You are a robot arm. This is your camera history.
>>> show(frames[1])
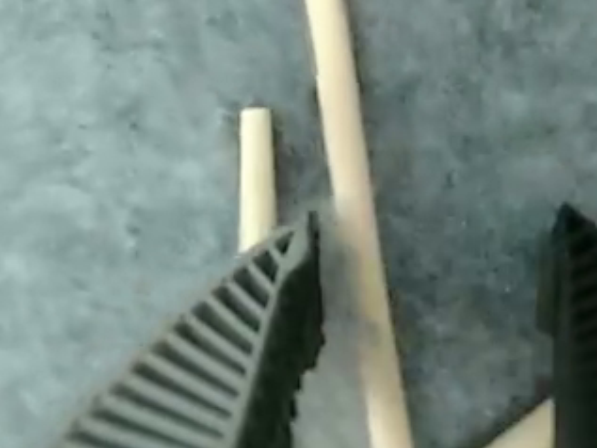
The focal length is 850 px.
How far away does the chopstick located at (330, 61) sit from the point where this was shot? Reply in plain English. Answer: Looks like 0.142 m.
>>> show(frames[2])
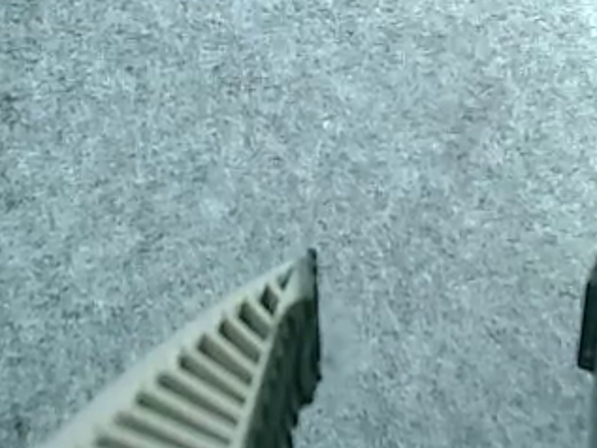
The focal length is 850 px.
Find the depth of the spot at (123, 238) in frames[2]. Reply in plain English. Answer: I'd estimate 0.245 m.
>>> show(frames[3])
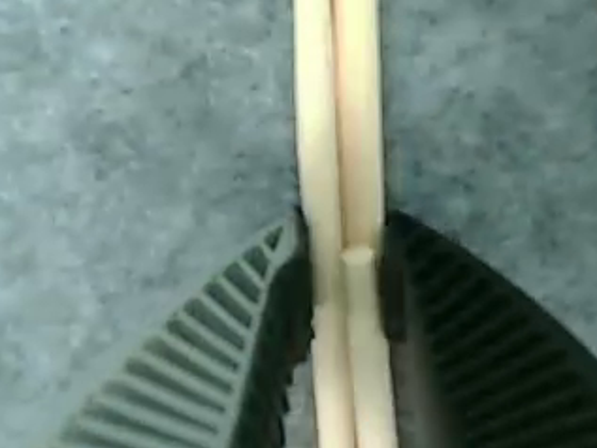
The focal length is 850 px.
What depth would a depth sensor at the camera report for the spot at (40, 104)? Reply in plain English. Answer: 0.120 m from the camera.
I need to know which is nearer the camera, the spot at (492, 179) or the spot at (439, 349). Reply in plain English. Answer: The nearer one is the spot at (439, 349).
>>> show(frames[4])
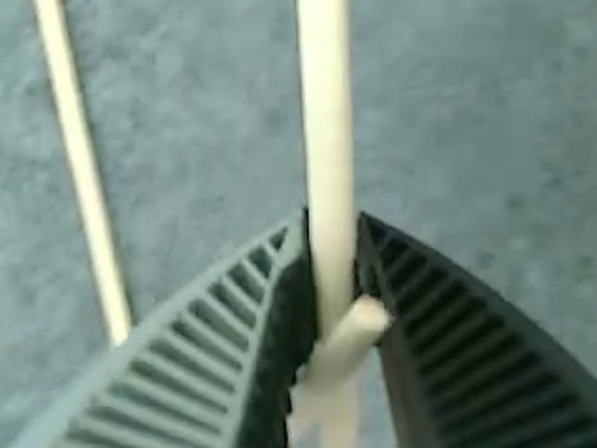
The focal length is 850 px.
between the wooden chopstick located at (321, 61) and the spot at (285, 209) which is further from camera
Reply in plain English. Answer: The spot at (285, 209) is further.
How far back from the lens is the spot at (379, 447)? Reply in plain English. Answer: 0.249 m from the camera.
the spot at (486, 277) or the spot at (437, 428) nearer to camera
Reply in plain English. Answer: Closer: the spot at (437, 428)
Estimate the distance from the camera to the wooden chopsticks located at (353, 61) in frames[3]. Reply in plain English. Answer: Roughly 0.114 m.
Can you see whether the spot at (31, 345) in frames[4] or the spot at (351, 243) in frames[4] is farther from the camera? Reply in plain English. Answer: It would be the spot at (31, 345) in frames[4].
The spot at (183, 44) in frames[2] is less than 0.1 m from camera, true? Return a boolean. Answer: false
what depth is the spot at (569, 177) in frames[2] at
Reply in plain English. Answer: The spot at (569, 177) in frames[2] sits about 0.260 m away.
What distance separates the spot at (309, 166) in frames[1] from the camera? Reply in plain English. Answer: Close to 0.151 m.
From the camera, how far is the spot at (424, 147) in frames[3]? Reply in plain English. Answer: The spot at (424, 147) in frames[3] sits about 0.123 m away.
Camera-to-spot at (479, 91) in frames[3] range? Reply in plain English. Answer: 0.118 m or so.
